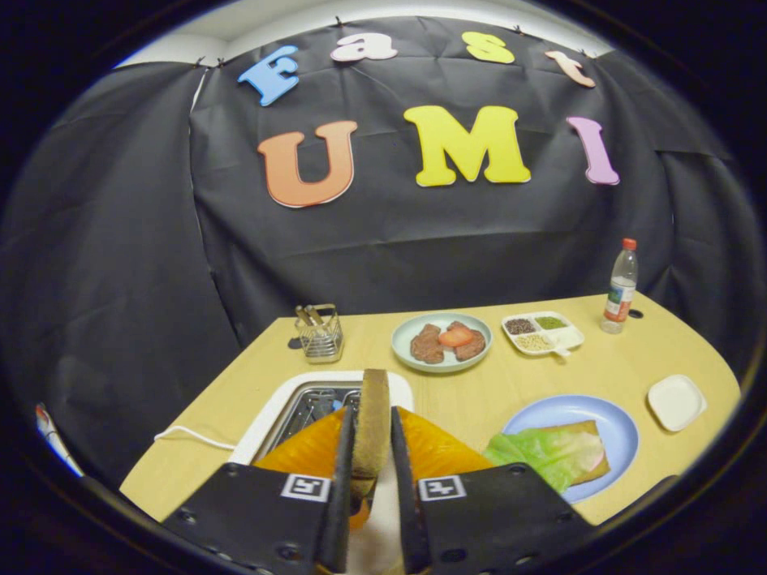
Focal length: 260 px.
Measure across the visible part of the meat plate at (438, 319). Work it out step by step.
Real size ≈ 20.4 cm
Edge pixels: (392, 342), (492, 342)
Size in the image = 492 − 392 = 100 px
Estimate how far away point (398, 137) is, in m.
0.642
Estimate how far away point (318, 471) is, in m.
0.066
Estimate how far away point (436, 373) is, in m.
0.432
